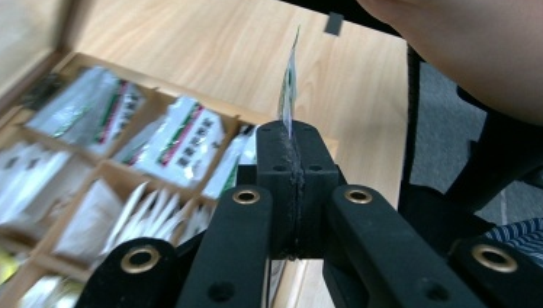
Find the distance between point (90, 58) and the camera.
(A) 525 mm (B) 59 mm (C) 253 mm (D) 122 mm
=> (C) 253 mm
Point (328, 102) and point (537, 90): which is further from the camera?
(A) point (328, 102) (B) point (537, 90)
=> (A) point (328, 102)
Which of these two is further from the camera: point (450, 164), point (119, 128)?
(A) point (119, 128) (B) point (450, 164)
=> (B) point (450, 164)
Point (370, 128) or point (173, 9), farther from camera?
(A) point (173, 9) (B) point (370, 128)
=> (A) point (173, 9)
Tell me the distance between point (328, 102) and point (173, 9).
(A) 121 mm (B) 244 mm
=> (B) 244 mm
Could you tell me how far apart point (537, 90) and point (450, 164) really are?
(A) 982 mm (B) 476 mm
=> (A) 982 mm
